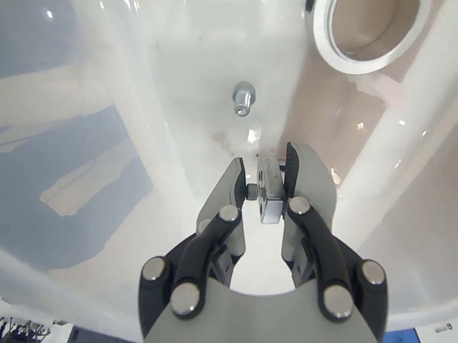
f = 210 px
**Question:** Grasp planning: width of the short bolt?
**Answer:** 1.3 centimeters

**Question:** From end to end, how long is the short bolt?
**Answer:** 1.9 centimeters

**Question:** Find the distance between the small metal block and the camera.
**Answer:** 10.9 centimeters

